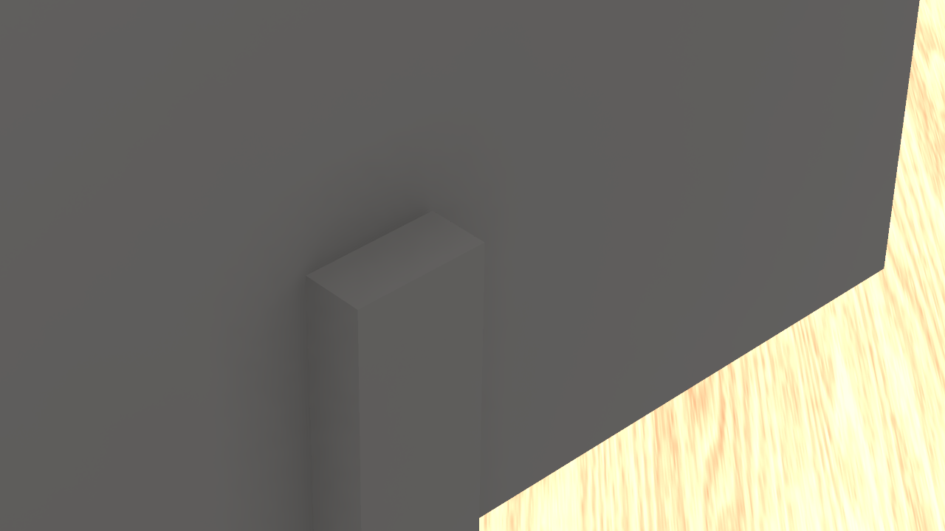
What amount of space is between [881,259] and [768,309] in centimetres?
7.5

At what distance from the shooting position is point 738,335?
39.61 inches

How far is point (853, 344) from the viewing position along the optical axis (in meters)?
1.24

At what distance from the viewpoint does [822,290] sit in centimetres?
103.8

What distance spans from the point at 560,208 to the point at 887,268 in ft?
1.48

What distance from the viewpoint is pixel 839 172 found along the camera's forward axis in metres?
1.01

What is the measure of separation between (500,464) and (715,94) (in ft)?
0.52

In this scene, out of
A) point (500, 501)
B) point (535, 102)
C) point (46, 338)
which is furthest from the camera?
point (500, 501)

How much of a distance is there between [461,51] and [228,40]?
0.10 m

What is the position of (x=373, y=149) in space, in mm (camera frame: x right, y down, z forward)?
(-32, -37, 796)

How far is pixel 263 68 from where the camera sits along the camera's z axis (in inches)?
29.31

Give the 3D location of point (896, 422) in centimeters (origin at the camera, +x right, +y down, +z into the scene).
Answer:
(20.1, 7.5, 118.8)

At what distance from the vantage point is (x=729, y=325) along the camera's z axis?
1.00m

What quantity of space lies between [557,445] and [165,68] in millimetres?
289

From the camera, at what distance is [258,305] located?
79.0cm

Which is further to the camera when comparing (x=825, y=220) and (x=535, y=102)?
(x=825, y=220)

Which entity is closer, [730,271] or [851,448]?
[730,271]

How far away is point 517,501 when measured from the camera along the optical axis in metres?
1.14

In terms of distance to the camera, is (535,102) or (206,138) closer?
(206,138)

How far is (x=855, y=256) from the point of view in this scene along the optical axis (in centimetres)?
104.5

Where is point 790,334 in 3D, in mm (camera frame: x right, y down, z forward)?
(158, 34, 1244)

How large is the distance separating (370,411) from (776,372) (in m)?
0.45

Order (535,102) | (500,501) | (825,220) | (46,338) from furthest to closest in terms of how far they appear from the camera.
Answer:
(825,220) > (500,501) > (535,102) > (46,338)
